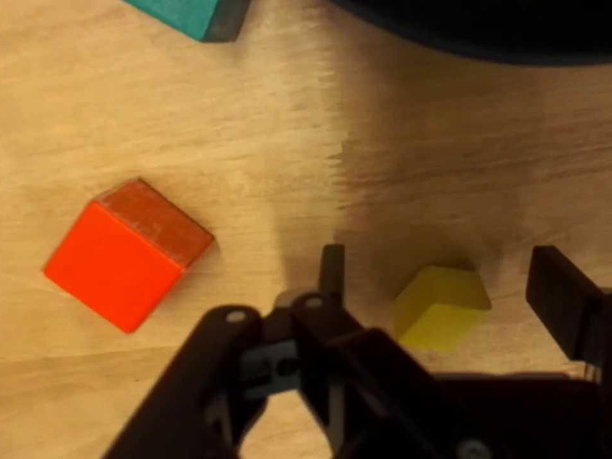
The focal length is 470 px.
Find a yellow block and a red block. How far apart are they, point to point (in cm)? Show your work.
Yellow block: at (442, 309), depth ≈ 15.3 cm
Red block: at (123, 254), depth ≈ 15.3 cm
Gap across the image ≈ 10.6 cm
Depth gap = 15.3 - 15.3 = 0.0 cm
Distance = √(gap across the image² + depth gap²) = √(10.6² + 0.0²) = 10.6 cm
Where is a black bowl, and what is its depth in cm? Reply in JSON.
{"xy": [543, 56], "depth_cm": 8.8}
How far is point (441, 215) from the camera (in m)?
0.171
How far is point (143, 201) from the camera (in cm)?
16.4
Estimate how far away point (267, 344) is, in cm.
11.2
